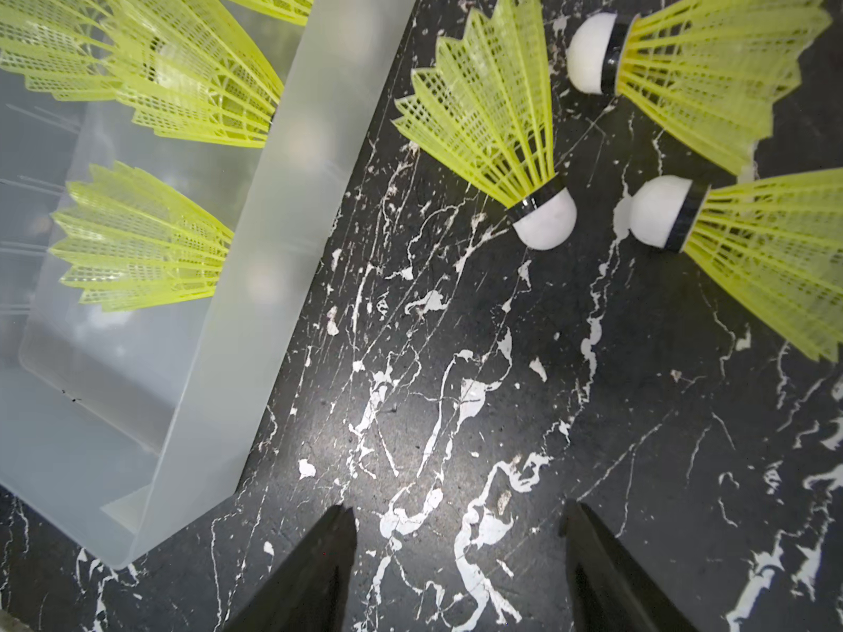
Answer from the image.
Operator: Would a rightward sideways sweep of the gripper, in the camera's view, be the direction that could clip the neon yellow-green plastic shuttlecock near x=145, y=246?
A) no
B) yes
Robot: A
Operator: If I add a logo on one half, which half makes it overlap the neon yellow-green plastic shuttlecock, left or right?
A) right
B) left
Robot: B
